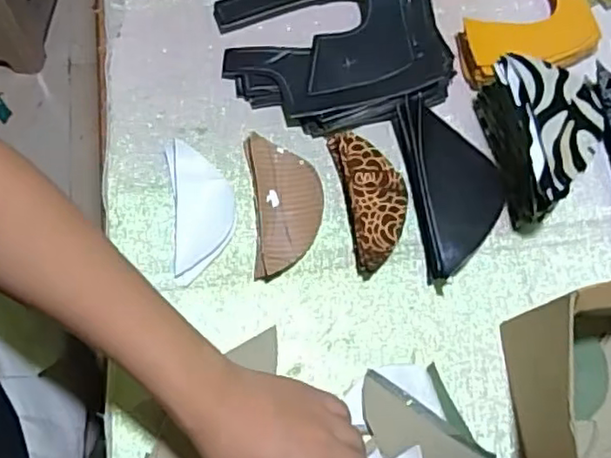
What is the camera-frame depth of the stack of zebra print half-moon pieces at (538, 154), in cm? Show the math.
Edges: (521, 56), (521, 232)
Physical size across the view: about 14.2 cm
Size in the image = 232 - 56 = 176 px
Focal length: about 630 px
Distance = focal length * physical size / size in the image = 630 * 14.2 / 176 = 50.8 cm
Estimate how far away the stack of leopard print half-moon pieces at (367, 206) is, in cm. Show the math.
Edges: (338, 133), (372, 277)
Physical size across the view: about 12.0 cm
Size in the image = sqrt((372 - 338)^2 + (277 - 133)^2) = 148 px
Distance = focal length * physical size / size in the image = 630 * 12.0 / 148 = 51.1 cm
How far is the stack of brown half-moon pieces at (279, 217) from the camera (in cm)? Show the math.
Edges: (256, 134), (268, 281)
Physical size across the view: about 12.0 cm
Size in the image = sqrt((268 - 256)^2 + (281 - 134)^2) = 147 px
Distance = focal length * physical size / size in the image = 630 * 12.0 / 147 = 51.4 cm
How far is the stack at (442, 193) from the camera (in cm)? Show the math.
Edges: (415, 99), (456, 275)
Physical size across the view: about 14.8 cm
Size in the image = sqrt((456 - 415)^2 + (275 - 99)^2) = 181 px
Distance = focal length * physical size / size in the image = 630 * 14.8 / 181 = 51.5 cm
